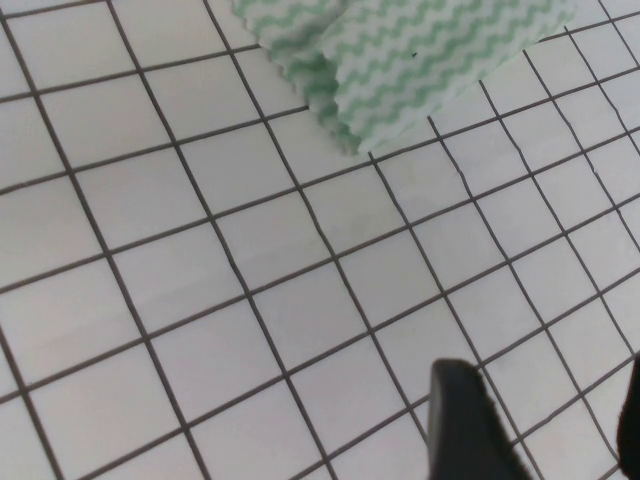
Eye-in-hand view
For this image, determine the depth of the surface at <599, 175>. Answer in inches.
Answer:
14.8 inches.
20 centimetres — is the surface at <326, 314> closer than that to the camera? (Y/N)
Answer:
N.
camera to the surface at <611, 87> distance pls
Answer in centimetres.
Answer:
40.7 centimetres.
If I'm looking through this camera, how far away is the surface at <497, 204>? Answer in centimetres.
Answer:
34.0 centimetres.
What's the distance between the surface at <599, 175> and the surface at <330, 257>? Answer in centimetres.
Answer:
19.3 centimetres.
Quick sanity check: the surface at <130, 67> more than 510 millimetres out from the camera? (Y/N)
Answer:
N.
